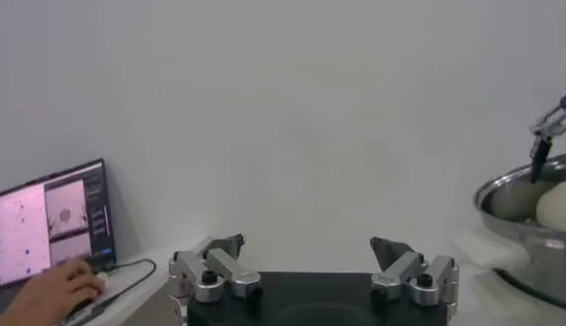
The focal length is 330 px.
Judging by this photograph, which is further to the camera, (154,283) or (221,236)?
(221,236)

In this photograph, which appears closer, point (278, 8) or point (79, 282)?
point (79, 282)

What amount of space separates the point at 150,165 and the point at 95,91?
22.5cm

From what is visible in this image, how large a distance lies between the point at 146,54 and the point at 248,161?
0.346 m

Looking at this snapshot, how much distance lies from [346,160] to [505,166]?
0.315m

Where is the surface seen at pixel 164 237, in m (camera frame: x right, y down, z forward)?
(-0.287, 0.180, 0.803)

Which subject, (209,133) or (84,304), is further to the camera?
(209,133)

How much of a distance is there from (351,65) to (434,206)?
1.118 feet

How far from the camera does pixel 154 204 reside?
802 millimetres

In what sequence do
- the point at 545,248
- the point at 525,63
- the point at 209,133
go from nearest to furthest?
1. the point at 545,248
2. the point at 525,63
3. the point at 209,133

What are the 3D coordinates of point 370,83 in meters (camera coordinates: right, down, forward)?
(0.182, -0.162, 0.666)

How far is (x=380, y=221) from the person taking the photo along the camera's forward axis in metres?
0.695

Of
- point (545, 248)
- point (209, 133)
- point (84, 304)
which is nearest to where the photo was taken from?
point (545, 248)

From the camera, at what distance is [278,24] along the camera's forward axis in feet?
2.268

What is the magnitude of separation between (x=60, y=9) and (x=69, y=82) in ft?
0.568

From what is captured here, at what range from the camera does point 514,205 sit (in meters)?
0.440

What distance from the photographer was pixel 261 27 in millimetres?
700

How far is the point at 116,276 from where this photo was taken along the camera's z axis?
637 millimetres

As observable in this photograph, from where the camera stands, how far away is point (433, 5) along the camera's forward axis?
614mm

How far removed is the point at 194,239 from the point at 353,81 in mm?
507

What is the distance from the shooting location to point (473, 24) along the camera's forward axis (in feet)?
1.977

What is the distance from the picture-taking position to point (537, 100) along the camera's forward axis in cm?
59.5

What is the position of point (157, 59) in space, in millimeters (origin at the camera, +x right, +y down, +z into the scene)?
(-289, -239, 761)
